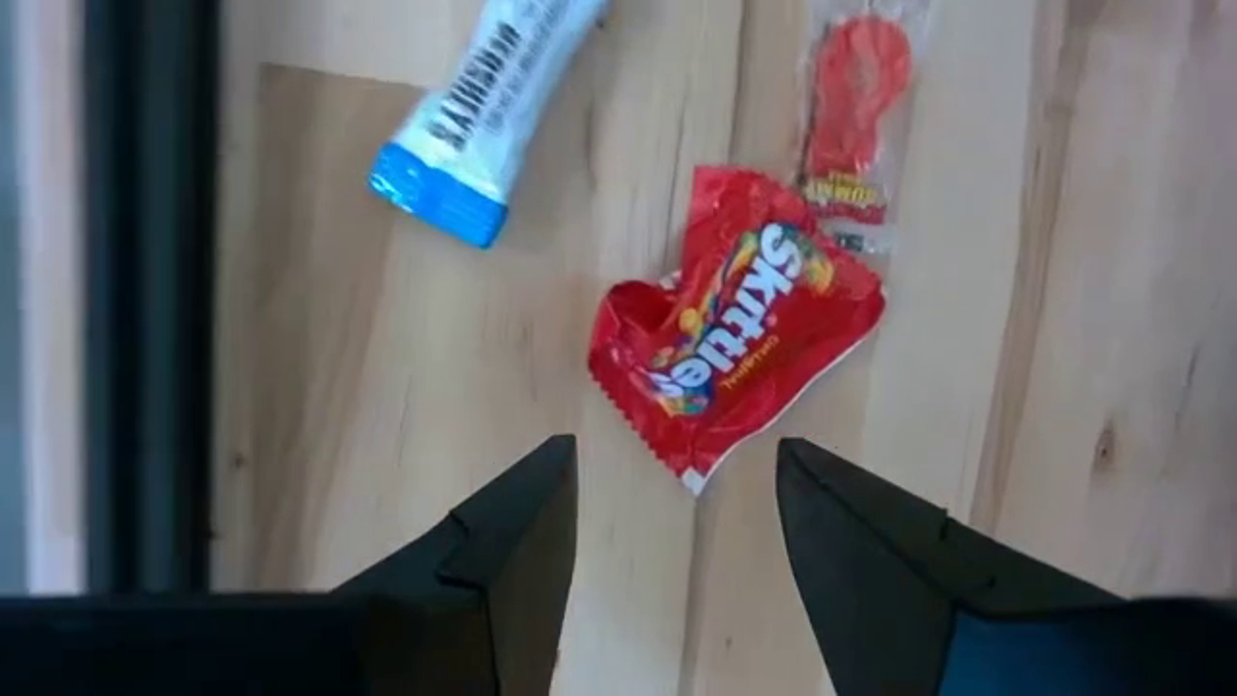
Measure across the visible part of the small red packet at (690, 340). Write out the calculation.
Actual size ≈ 7.3 cm
Opposite edges: (618, 409), (814, 223)
Size in pixels = sqrt((814 - 618)^2 + (409 - 223)^2) = 270 px
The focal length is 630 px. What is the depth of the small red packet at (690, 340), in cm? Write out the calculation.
Depth = focal length * actual size / size in pixels = 630 * 7.3 / 270 = 17.0 cm
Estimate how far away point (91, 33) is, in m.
0.135
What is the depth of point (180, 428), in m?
0.152
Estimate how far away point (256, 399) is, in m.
0.162
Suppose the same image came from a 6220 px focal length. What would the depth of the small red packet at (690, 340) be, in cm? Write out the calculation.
Depth = focal length * actual size / size in pixels = 6220 * 7.3 / 270 = 168.2 cm
